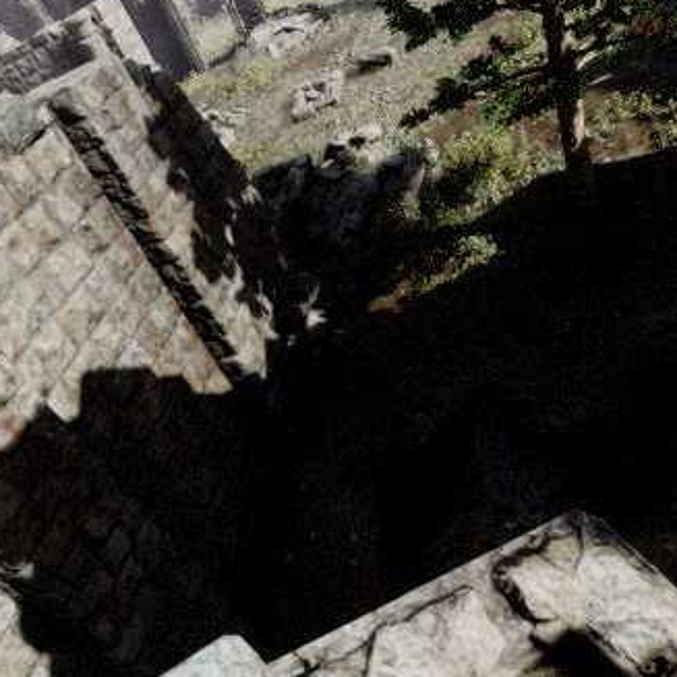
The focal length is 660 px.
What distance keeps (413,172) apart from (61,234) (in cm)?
756

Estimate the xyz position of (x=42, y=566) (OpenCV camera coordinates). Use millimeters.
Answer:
(-2472, 1894, 5469)

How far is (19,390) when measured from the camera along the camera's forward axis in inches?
220

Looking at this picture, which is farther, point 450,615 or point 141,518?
point 141,518

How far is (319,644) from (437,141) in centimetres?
1362

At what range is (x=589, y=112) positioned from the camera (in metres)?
12.4

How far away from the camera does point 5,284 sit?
20.3 feet

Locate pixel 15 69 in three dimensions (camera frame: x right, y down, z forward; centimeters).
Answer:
(-882, -735, 1776)

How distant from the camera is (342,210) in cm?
1322

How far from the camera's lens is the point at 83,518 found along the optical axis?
6.00 metres

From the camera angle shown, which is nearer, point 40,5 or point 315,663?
point 315,663

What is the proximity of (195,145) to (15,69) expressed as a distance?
427 inches

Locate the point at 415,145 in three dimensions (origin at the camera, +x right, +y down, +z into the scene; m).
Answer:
(1.62, -4.12, 14.16)

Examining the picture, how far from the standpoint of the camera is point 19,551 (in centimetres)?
529

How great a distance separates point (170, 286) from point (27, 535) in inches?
159

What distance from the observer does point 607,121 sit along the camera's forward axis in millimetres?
11901

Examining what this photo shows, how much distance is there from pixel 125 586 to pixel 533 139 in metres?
10.3

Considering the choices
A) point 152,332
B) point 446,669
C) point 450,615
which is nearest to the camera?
point 446,669

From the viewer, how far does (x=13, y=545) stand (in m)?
5.24

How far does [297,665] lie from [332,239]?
11.8 meters

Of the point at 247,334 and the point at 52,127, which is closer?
the point at 52,127

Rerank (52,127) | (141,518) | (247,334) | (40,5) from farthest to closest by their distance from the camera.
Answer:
(40,5) → (247,334) → (52,127) → (141,518)

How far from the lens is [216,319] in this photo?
29.5ft
